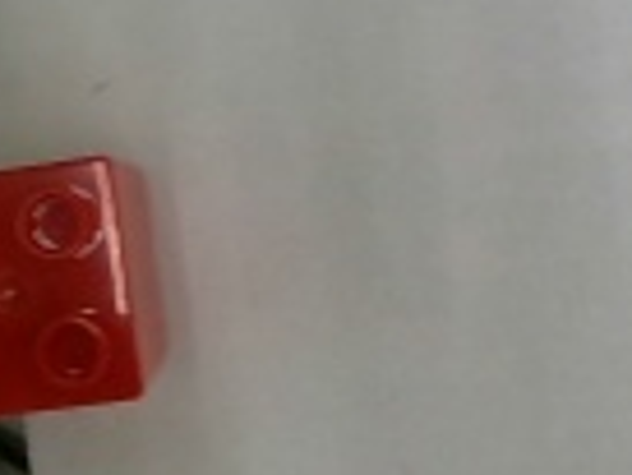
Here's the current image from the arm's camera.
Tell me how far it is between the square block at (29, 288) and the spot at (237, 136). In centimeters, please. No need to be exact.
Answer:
Looks like 5 centimeters.
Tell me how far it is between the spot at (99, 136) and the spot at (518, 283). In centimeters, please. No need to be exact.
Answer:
Looks like 7 centimeters.
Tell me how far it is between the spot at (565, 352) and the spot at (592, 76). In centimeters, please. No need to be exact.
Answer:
Looks like 4 centimeters.
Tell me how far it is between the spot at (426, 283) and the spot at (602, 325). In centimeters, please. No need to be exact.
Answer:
Looks like 3 centimeters.
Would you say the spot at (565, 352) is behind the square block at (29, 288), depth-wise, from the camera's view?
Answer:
Yes
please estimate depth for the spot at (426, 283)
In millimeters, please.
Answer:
Depth: 168 millimeters.
